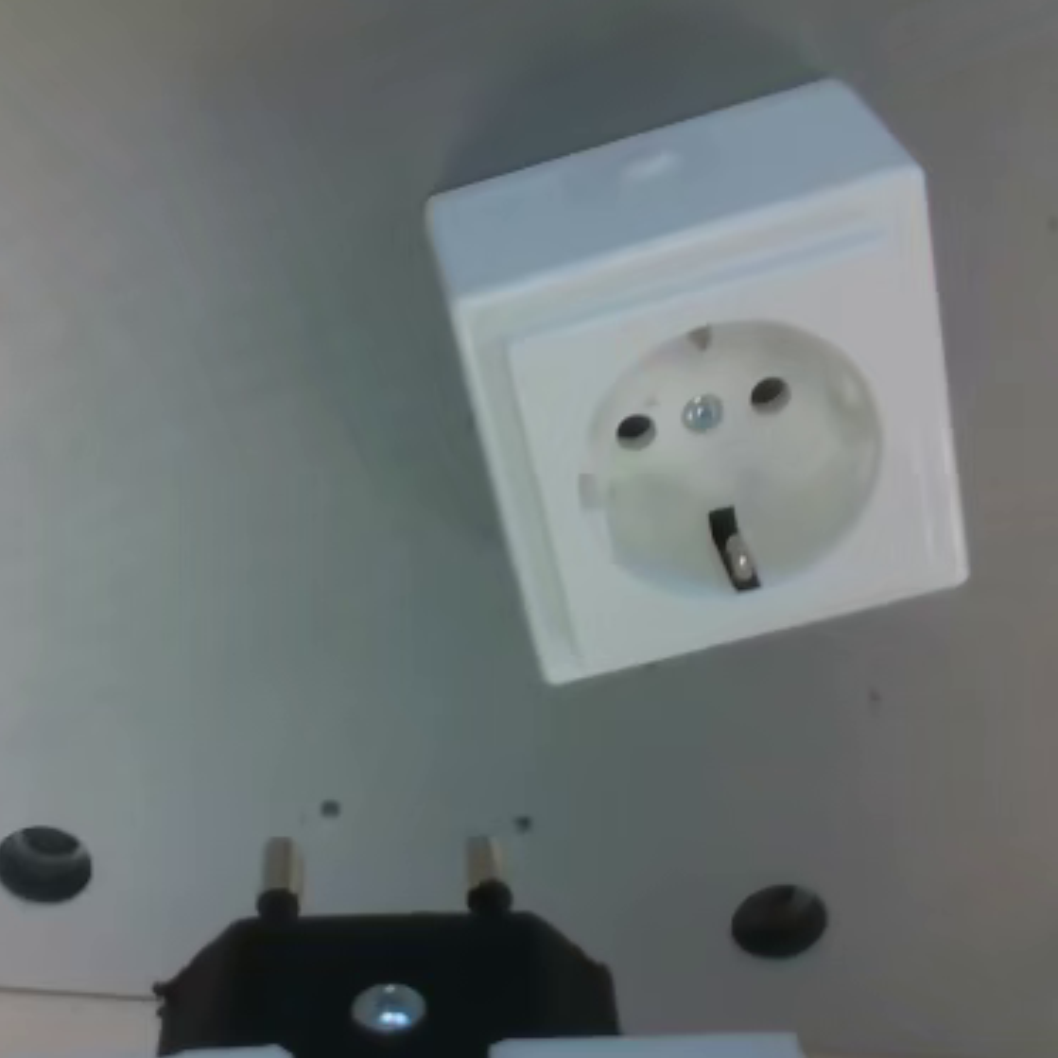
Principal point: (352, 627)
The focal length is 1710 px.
Query: Provide the 3D position vector of the white socket in the camera's frame, axes x right, y down, z forward, in mm.
Result: (44, -41, 220)
